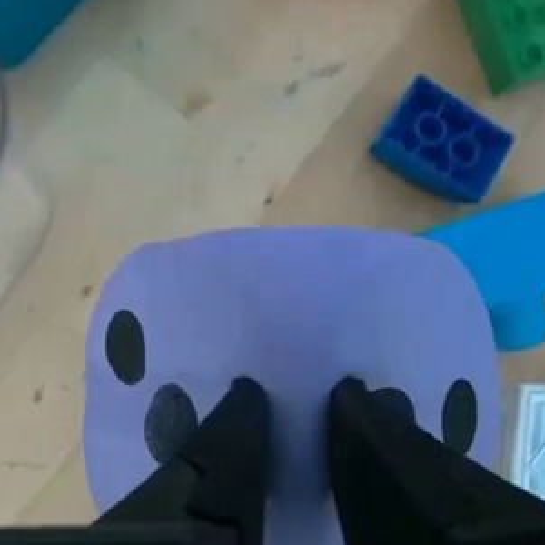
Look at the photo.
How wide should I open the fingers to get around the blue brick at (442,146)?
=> Width-wise, the blue brick at (442,146) comes in at 0.048m.
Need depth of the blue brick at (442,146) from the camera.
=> The camera depth at the blue brick at (442,146) is 0.231m.
